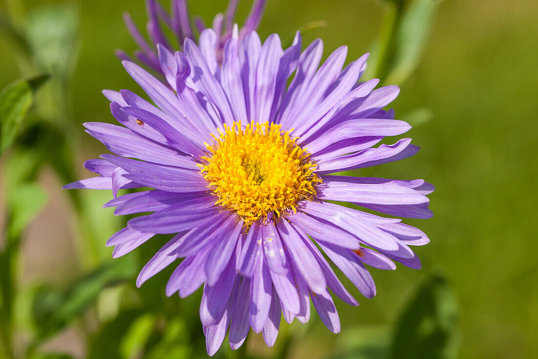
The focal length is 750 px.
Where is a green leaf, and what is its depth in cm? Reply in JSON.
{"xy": [76, 296], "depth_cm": 10.1}
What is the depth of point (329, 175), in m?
0.094
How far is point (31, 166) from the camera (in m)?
0.110
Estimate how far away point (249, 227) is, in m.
0.088
